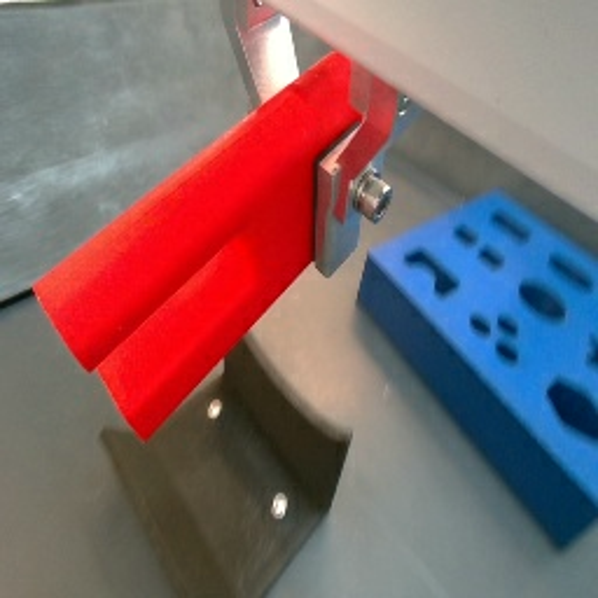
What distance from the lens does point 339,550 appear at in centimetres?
24.7

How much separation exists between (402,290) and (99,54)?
1.222ft

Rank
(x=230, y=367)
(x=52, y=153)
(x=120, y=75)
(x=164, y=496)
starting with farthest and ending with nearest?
(x=120, y=75)
(x=52, y=153)
(x=230, y=367)
(x=164, y=496)

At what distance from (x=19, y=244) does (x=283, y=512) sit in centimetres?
30.3

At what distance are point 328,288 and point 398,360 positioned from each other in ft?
0.314

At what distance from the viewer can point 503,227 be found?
0.437 m

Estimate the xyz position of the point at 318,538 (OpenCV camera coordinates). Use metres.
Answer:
(0.018, 0.124, 0.250)

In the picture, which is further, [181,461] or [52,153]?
[52,153]

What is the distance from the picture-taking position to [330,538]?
0.251 metres

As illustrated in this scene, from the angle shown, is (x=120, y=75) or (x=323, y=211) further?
(x=120, y=75)

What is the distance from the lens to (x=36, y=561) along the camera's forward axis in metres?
0.223

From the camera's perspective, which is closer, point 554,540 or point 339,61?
point 339,61

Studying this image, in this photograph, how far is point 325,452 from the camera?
0.228m

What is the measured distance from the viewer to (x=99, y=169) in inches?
15.02

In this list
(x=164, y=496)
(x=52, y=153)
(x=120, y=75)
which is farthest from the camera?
(x=120, y=75)

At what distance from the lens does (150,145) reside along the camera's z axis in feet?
1.356

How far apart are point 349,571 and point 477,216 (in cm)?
33.0

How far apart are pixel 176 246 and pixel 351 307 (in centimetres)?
30.1

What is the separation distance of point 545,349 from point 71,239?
0.446 metres

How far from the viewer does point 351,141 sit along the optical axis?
120 millimetres

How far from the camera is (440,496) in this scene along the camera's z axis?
10.90 inches

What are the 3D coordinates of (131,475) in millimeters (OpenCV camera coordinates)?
(-99, 82, 224)

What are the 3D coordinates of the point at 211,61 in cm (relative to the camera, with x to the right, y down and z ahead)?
(-10.4, -23.1, 46.9)
